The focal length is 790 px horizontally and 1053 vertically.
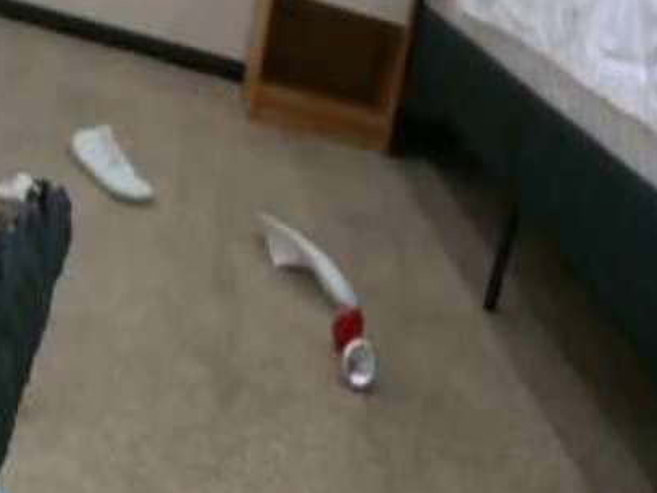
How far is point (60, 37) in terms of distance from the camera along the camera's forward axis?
7.325 feet

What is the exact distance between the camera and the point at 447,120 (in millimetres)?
1917

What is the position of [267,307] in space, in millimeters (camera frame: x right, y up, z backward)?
(-101, -75, -1302)

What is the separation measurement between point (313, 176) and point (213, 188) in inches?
12.11

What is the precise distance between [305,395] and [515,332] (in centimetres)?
52.7

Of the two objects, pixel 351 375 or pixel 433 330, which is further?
pixel 433 330

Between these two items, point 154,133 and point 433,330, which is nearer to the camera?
point 433,330

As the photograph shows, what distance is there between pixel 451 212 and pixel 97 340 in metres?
1.054

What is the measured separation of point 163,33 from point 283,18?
0.430m

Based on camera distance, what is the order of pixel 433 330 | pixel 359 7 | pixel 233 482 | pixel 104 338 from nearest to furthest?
pixel 233 482 → pixel 104 338 → pixel 433 330 → pixel 359 7

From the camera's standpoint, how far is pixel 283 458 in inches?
39.15

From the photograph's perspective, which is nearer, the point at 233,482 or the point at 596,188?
the point at 233,482

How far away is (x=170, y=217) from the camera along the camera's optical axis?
1.472 meters

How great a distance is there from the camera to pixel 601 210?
4.083 feet

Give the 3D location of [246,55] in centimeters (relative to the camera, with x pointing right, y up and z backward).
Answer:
(-24.2, 42.4, -231.2)

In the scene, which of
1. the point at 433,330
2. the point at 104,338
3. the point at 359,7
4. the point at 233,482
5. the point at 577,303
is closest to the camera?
the point at 233,482

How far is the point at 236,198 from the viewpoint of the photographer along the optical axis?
5.358 feet

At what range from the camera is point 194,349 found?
44.71 inches

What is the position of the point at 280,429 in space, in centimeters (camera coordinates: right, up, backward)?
(-6.4, -17.9, -104.3)

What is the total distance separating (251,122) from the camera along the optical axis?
2.087 metres

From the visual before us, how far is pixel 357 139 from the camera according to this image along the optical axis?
2168mm

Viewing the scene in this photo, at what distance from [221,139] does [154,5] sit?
1.854 feet

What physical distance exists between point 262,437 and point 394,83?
127.6cm
